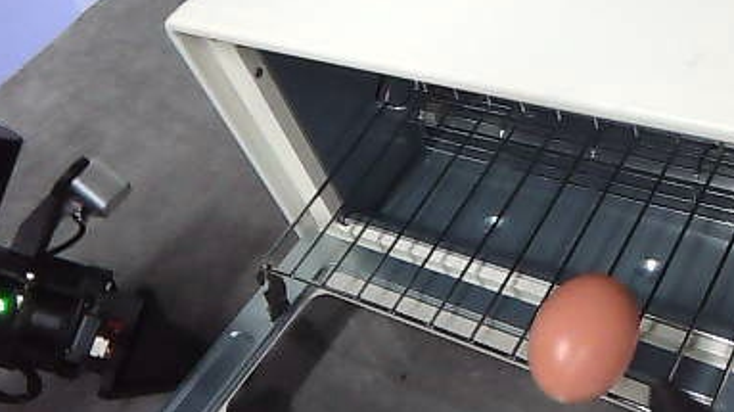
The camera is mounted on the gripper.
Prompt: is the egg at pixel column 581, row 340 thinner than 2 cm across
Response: No.

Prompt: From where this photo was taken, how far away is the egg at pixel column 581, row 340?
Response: Approximately 36 cm.

